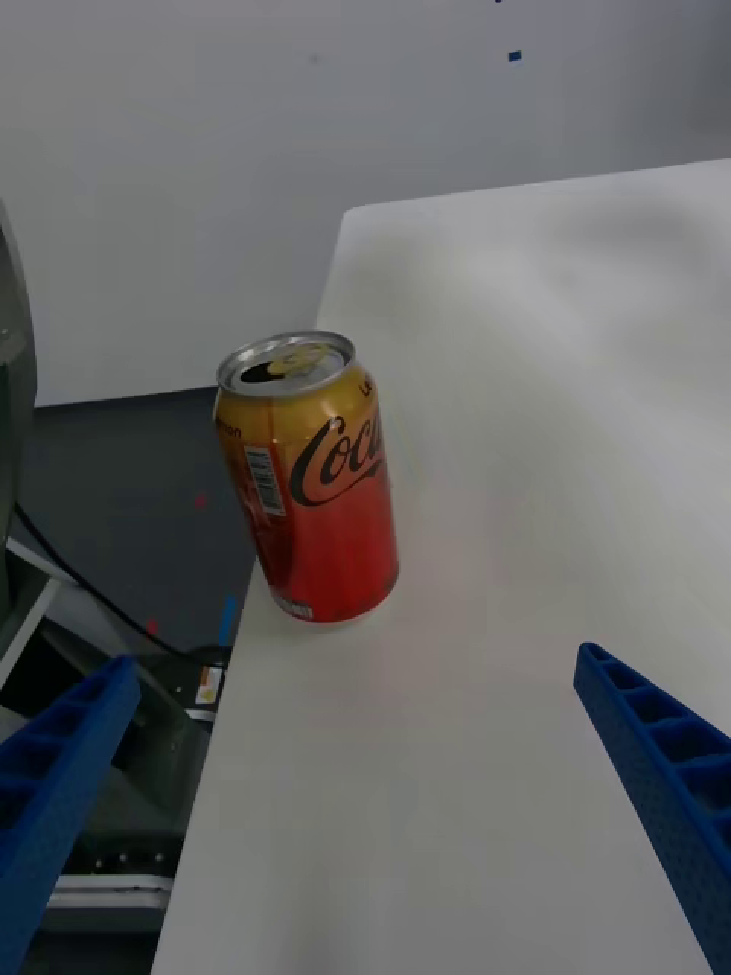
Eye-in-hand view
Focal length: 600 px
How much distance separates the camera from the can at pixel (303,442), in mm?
225 mm.

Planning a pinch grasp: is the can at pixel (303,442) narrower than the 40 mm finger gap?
No.

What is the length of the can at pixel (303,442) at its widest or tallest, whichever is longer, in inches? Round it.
5 in.

